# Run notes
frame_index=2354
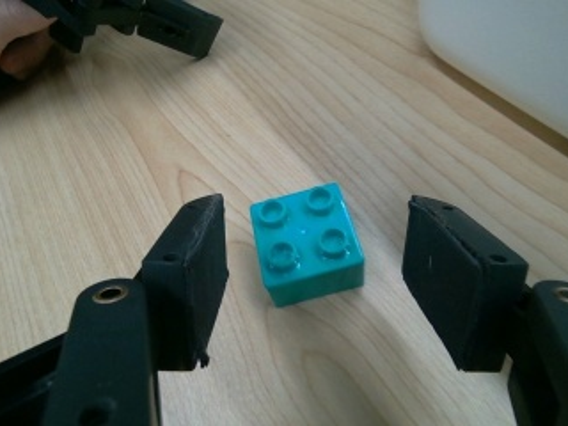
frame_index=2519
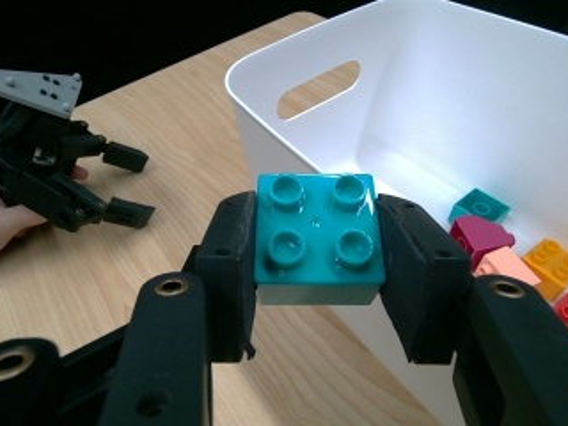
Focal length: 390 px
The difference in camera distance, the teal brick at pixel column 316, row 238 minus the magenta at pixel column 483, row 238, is -17.0 centimetres.
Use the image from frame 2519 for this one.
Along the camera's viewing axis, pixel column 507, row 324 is 6.1 centimetres out.
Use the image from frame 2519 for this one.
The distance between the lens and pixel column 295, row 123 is 30.0 centimetres.
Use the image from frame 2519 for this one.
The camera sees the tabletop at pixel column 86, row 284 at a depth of 32.1 centimetres.
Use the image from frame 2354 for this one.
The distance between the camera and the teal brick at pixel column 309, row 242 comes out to 12.2 centimetres.
